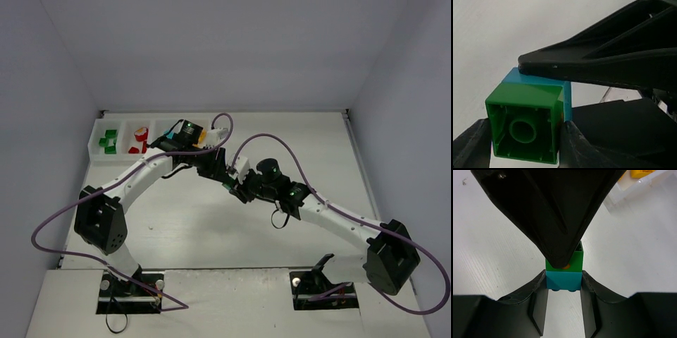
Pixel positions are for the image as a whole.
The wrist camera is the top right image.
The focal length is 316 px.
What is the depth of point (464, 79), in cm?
30.9
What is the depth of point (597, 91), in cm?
43.8
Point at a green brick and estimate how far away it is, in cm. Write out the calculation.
Location: (524, 115)
Opposite edges: (521, 159), (526, 84)
Span in the image = √((526 - 521)² + (159 - 84)²) = 75 px
Physical span ≈ 3.5 cm
Depth = focal length · physical span / span in the image = 316 · 3.5 / 75 = 14.7 cm
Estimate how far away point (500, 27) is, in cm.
32.3
